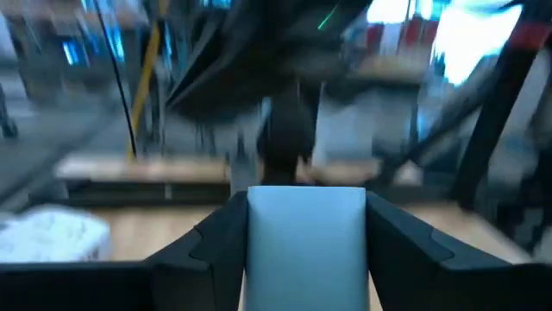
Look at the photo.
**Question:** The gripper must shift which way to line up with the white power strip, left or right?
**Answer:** left

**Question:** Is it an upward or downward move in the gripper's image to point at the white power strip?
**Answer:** down

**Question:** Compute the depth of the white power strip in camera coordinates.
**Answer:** 32.2 cm

